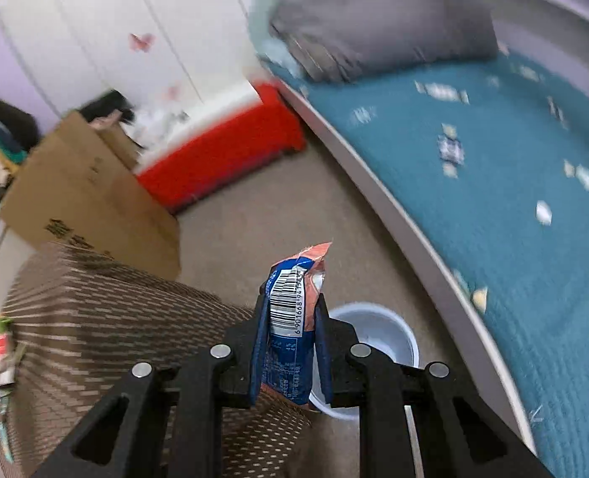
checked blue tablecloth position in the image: Can't see any checked blue tablecloth
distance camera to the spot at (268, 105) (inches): 39.5
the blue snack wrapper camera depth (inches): 4.2
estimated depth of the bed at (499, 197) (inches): 14.4
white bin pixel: (377, 327)
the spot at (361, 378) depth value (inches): 2.7
